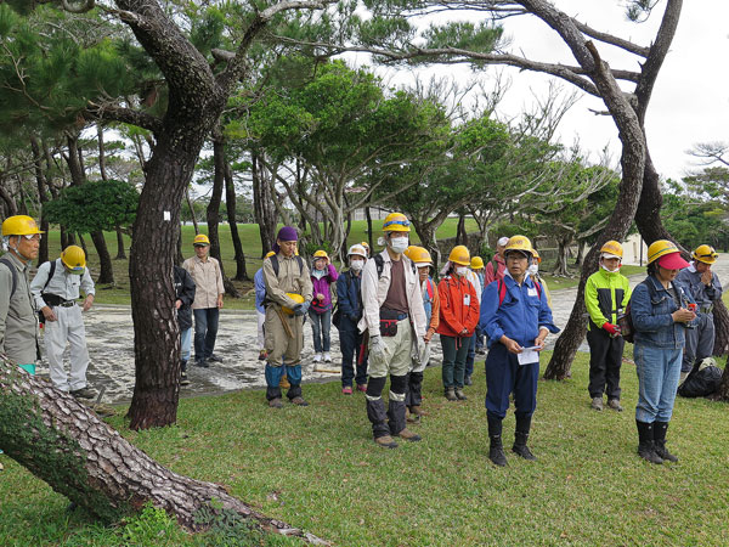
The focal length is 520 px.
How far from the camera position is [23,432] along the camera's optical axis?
2303mm

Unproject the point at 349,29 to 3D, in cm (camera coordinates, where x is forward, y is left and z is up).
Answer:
(1084, 32, 508)

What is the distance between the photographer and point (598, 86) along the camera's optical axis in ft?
24.3

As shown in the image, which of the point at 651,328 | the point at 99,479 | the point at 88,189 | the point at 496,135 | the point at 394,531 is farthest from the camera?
the point at 496,135

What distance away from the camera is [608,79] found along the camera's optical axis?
7.29 metres

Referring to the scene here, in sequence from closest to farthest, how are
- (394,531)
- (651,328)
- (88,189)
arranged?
1. (394,531)
2. (651,328)
3. (88,189)

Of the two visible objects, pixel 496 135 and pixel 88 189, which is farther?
pixel 496 135

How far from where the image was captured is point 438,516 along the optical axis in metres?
3.51

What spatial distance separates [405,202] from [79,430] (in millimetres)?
22662

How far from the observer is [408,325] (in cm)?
491

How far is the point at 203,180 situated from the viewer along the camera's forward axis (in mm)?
28078

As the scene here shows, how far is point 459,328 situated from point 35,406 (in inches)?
191

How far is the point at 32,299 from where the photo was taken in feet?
15.3

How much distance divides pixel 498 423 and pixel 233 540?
2.57 metres

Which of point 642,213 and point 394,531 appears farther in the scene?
point 642,213

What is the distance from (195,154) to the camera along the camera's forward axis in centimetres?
496

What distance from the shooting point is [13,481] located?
372cm

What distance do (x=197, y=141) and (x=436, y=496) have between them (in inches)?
147

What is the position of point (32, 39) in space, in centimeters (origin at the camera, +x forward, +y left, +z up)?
(534, 341, 240)

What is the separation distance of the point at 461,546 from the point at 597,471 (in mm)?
1813

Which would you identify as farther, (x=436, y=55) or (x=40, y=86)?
(x=436, y=55)

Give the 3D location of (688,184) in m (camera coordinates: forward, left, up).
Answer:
(37.88, -23.57, 6.50)

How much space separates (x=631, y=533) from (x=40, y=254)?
80.1 feet
